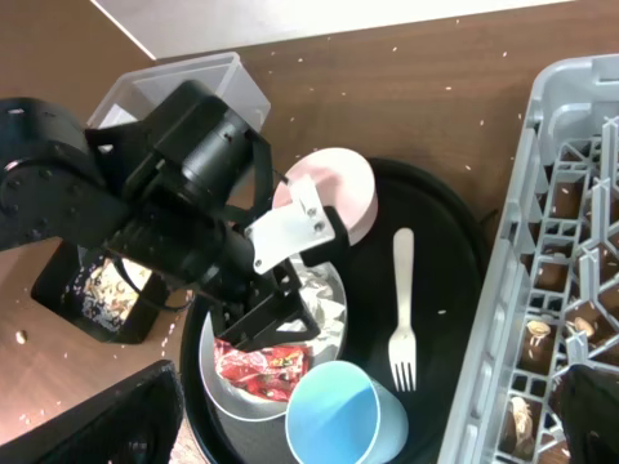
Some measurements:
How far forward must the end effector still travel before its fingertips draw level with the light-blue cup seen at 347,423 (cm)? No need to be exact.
19

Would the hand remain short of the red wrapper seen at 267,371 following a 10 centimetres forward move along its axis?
yes

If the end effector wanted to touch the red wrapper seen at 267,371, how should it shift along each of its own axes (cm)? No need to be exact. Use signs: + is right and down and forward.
[-10, 24, 26]

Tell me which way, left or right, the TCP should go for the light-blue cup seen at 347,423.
left

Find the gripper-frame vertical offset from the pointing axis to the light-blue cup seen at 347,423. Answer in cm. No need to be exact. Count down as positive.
23

